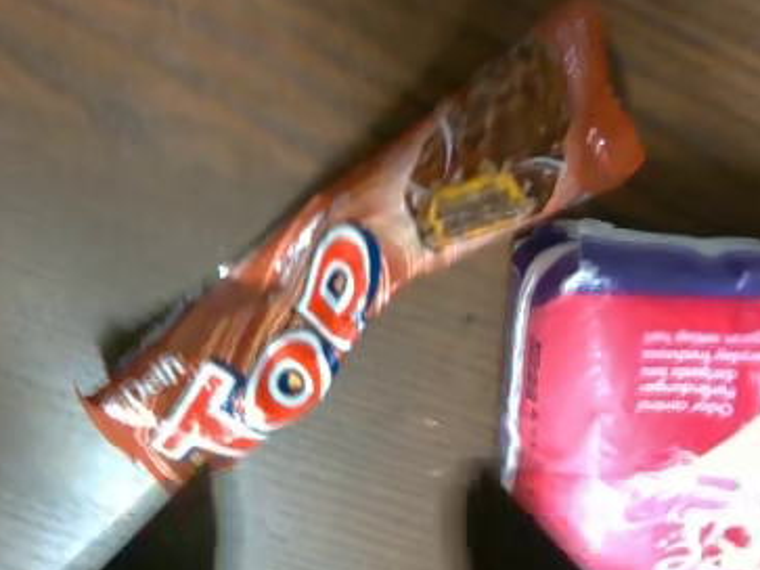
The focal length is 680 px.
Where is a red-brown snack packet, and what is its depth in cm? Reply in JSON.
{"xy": [526, 145], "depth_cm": 17.1}
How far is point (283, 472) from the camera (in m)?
0.217
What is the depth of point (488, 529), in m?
0.075
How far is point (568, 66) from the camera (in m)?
0.177
